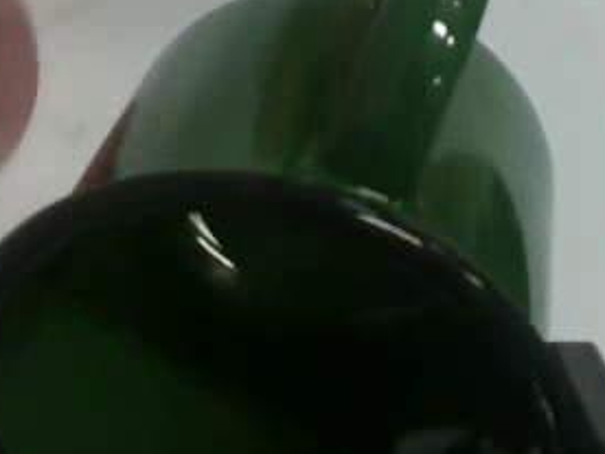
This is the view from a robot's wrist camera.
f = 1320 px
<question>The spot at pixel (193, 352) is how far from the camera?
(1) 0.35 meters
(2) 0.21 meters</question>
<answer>2</answer>
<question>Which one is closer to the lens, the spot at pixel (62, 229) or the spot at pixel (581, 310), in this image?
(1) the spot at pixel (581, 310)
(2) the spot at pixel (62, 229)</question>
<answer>2</answer>
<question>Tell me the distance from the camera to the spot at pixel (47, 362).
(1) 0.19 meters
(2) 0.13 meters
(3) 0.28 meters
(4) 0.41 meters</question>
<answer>1</answer>
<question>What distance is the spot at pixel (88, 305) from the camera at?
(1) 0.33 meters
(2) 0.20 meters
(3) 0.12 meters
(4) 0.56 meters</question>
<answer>2</answer>
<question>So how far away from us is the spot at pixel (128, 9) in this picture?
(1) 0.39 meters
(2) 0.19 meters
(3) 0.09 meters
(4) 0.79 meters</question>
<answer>1</answer>
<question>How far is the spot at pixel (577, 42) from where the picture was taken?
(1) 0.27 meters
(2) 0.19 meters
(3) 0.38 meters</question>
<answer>3</answer>
